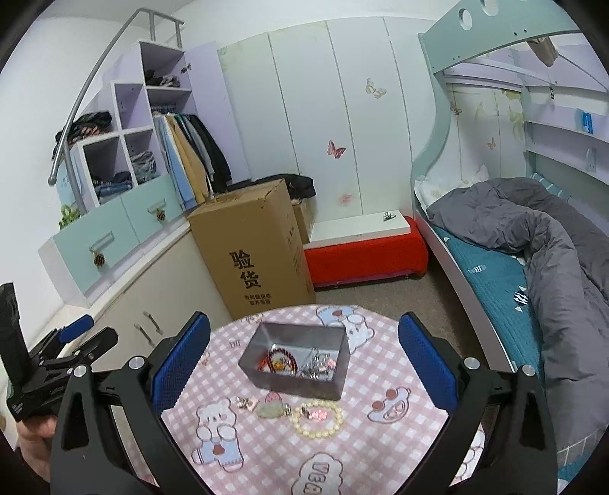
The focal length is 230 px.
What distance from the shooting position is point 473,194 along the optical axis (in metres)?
1.107

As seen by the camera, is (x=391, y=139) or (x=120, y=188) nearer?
(x=120, y=188)

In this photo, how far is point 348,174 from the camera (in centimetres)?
151.4

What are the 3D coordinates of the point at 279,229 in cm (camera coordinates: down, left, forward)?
(-8.2, 10.3, 100.3)

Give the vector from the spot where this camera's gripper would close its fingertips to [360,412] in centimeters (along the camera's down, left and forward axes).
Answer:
(18.5, -7.5, 12.5)

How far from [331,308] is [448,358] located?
39.3cm

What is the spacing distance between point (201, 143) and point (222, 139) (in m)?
0.208

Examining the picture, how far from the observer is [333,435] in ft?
0.764

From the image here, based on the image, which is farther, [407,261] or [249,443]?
[407,261]

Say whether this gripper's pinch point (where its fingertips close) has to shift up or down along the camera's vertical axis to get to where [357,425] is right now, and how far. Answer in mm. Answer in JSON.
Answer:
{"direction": "down", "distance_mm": 195}

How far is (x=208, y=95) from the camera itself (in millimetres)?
1248

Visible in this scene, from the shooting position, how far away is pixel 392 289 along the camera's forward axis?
1.442 m

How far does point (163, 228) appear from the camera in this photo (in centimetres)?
99.9

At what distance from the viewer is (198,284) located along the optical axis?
1.072 meters

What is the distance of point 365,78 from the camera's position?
1.175 meters

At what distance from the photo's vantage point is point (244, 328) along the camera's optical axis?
18.02 inches

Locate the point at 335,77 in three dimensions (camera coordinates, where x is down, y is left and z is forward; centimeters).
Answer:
(-108.8, -20.0, 119.8)

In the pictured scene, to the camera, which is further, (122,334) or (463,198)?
(463,198)

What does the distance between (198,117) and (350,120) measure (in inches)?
38.79

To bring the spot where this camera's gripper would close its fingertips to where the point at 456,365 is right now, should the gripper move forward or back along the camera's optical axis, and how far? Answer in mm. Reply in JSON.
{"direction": "back", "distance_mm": 67}

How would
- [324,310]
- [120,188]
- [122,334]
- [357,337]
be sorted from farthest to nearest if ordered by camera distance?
1. [120,188]
2. [122,334]
3. [324,310]
4. [357,337]

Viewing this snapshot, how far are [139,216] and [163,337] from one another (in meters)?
0.527

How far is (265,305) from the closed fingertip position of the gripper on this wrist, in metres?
1.134

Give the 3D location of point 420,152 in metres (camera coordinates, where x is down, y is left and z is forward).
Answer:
(-0.648, -0.789, 1.351)

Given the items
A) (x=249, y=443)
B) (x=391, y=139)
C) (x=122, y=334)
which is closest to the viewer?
(x=249, y=443)

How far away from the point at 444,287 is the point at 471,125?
3.772 feet

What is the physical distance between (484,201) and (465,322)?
68.6 centimetres
